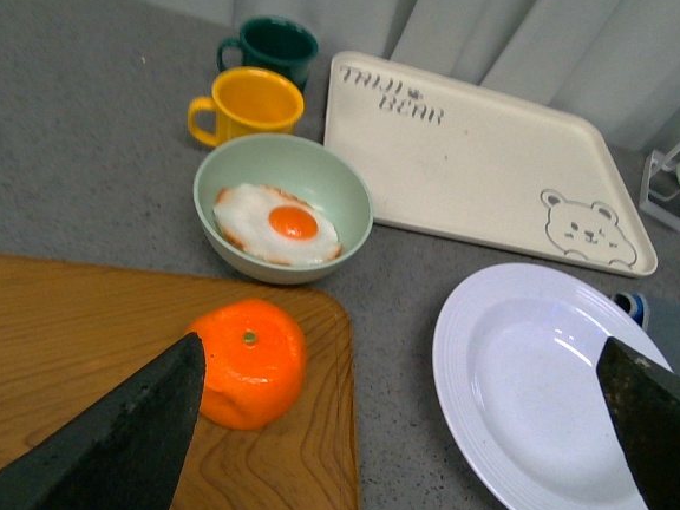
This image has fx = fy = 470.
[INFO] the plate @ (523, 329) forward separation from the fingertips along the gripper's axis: 24 cm.
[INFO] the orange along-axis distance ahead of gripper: 12 cm.
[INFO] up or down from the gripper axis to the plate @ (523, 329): Down.
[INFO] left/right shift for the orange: Left 6 cm.
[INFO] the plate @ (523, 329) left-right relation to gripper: Right.
